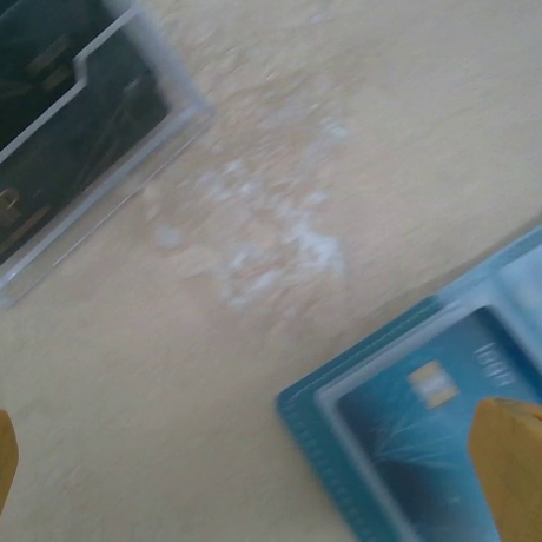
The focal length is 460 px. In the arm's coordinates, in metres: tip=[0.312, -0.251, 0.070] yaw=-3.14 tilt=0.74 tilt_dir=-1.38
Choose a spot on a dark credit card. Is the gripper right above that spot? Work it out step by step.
Dark credit card: at (4, 131)
Going straight down, the gripper lands at: (264, 410)
Gap right in the picture ≈ -0.075 m
Gap up in the picture ≈ 0.081 m
Picture right, in the arm's axes = (cos(yaw), sin(yaw)) = (cos(-3.14), sin(-3.14)) = (-1.000, -0.002)
Picture up, in the arm's axes = (-sin(yaw), cos(yaw)) = (0.002, -1.000)
Move = gap right × picture right + gap up × picture up = -0.075 × (-1.000, -0.002) + 0.081 × (0.002, -1.000) = (0.075, -0.081) m
Goal = tip + move = (0.312, -0.251) + (0.075, -0.081) = (0.387, -0.332) m
Length of the move = √(0.075² + (-0.081)²) = 0.110 m
Lined up (within 0.02 m)? 0.110 ≥ 0.02, so no
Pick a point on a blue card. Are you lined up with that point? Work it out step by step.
Blue card: at (438, 414)
Going straight down, the gripper lands at: (264, 410)
Gap right in the picture ≈ 0.050 m
Gap up in the picture ≈ 0.000 m
Picture right, in the arm's axes = (cos(yaw), sin(yaw)) = (cos(-3.14), sin(-3.14)) = (-1.000, -0.002)
Picture up, in the arm's axes = (-sin(yaw), cos(yaw)) = (0.002, -1.000)
Move = gap right × picture right + gap up × picture up = 0.050 × (-1.000, -0.002) + 0.000 × (0.002, -1.000) = (-0.050, 0.000) m
Goal = tip + move = (0.312, -0.251) + (-0.050, 0.000) = (0.262, -0.251) m
Length of the move = √((-0.050)² + 0.000²) = 0.050 m
Lined up (within 0.02 m)? 0.050 ≥ 0.02, so no
